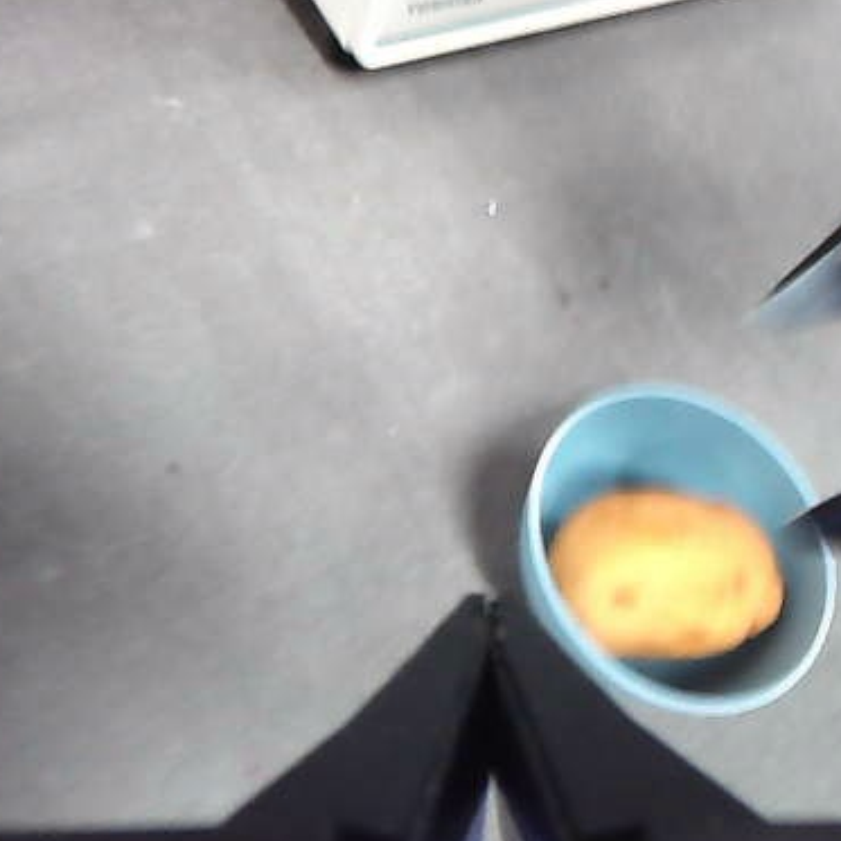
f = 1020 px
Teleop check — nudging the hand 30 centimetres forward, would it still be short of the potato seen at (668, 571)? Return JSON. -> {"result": false}
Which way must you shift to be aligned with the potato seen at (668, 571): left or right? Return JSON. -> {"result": "right"}
